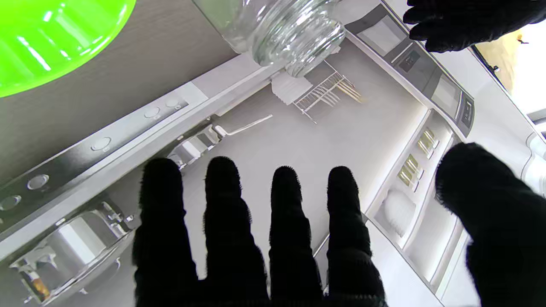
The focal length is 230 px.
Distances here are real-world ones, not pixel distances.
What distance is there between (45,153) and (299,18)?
43.9 centimetres

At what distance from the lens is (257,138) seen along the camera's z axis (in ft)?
1.704

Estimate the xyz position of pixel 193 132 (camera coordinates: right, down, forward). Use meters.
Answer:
(-0.176, -0.038, 0.482)

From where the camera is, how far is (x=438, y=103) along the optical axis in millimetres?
788

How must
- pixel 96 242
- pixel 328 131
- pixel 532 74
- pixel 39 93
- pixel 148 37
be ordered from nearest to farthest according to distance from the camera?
pixel 39 93, pixel 148 37, pixel 96 242, pixel 328 131, pixel 532 74

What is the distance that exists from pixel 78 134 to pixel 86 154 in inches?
1.51

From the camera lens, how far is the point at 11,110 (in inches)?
9.99

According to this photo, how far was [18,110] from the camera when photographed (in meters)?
0.261

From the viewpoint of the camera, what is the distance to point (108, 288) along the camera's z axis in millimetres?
365

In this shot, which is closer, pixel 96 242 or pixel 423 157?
pixel 96 242

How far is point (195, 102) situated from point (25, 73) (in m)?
0.352

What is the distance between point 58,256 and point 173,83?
343 mm

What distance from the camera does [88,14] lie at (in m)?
0.167

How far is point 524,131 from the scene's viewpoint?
0.930 m

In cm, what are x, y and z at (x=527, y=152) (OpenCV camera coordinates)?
(96.3, 0.5, 88.1)

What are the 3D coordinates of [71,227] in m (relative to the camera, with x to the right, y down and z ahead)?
(-0.331, 0.121, 0.366)

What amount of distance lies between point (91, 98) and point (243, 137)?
266 millimetres

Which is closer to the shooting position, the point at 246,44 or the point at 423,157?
the point at 246,44

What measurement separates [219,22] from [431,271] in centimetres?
64.6

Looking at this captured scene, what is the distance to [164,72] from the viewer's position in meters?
0.412

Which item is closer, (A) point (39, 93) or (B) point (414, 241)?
(A) point (39, 93)

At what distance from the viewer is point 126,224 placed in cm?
38.9

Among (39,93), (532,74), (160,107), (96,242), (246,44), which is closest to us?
(246,44)
